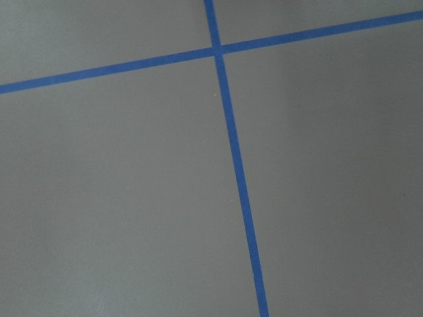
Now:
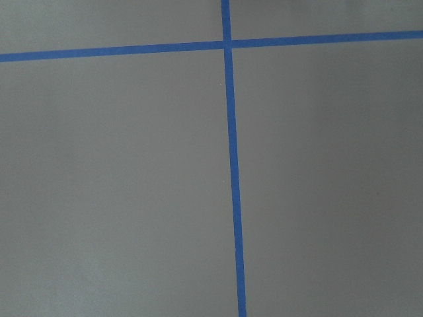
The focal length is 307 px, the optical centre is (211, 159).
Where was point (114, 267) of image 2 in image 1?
[124, 307]
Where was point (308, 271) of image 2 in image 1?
[336, 287]
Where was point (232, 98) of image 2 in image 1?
[230, 108]
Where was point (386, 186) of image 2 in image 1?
[410, 183]
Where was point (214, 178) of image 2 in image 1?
[221, 197]
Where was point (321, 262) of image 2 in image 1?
[349, 275]
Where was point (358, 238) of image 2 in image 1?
[386, 244]
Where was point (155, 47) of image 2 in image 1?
[140, 64]
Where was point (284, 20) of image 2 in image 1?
[276, 17]
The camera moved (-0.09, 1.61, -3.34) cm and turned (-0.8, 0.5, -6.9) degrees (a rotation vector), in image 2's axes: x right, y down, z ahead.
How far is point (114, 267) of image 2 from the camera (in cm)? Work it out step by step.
Same point in image 1: (124, 307)
Lens distortion: small
With the camera's turn undone = (124, 307) rotated by (0.8, -0.5, 6.9) degrees = (105, 291)
Parallax in y = 291 - 267 = 24 px
Pixels from centre = 291 - 159 = 132 px
Depth = (focal length · move down - pixels from centre · move ahead) / parallax = (307 · 1.61 - 132 · (-3.34)) / 24 = (494.27 - (-440.88)) / 24 = 935.15 / 24 = 39.0 cm
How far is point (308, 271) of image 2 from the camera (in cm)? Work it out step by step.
Same point in image 1: (336, 287)
Lens distortion: small
With the camera's turn undone = (336, 287) rotated by (0.8, -0.5, 6.9) degrees = (316, 295)
Parallax in y = 295 - 271 = 24 px
Pixels from centre = 295 - 159 = 136 px
Depth = (focal length · move down - pixels from centre · move ahead) / parallax = (307 · 1.61 - 136 · (-3.34)) / 24 = (494.27 - (-454.24)) / 24 = 948.51 / 24 = 39.5 cm
